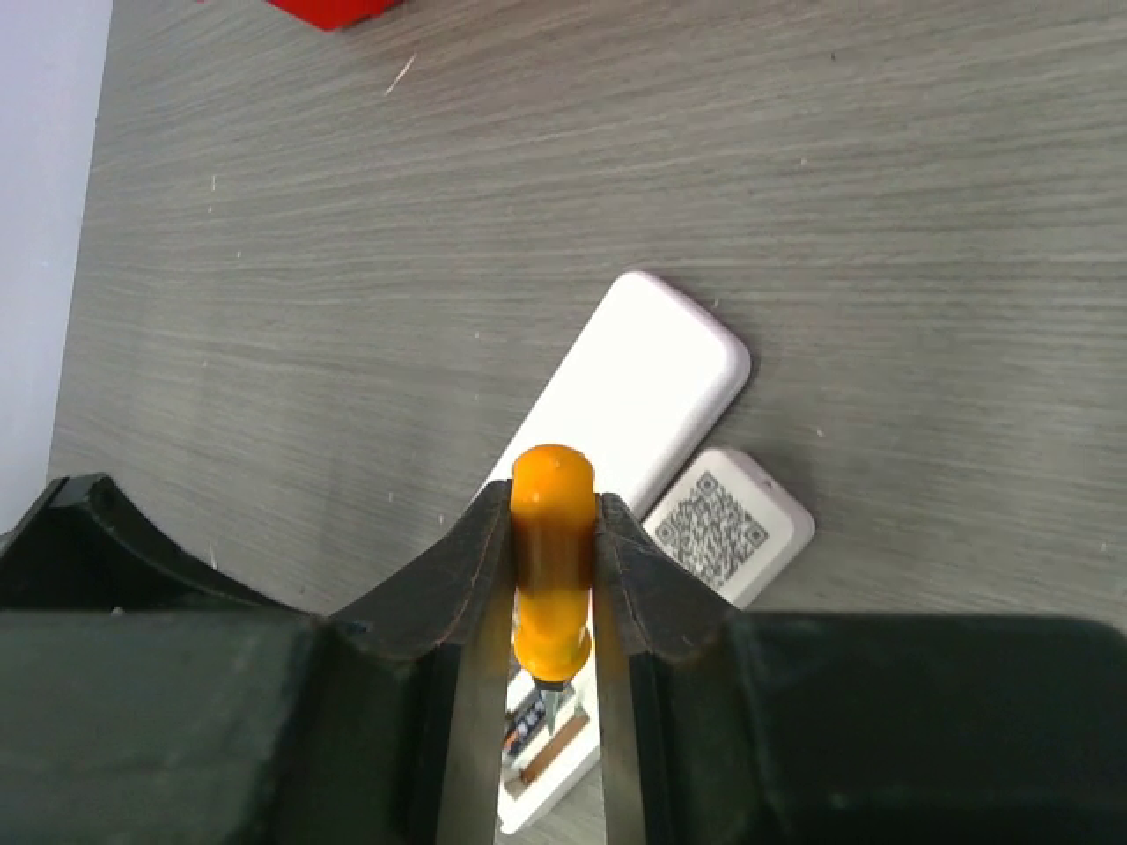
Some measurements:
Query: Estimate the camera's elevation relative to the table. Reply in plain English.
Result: It's 20.0 cm up.
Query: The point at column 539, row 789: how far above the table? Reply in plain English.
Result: Its height is 2.1 cm.
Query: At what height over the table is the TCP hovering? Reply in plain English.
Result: I'd estimate 8.2 cm.
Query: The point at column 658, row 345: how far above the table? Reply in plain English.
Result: It's 1.7 cm up.
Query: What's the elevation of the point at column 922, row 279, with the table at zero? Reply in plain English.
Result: Its height is 0.0 cm.
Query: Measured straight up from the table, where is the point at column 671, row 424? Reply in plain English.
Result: It's 1.9 cm up.
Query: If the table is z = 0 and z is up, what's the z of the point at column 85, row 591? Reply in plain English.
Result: Its height is 11.0 cm.
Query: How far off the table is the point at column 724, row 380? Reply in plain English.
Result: Its height is 1.6 cm.
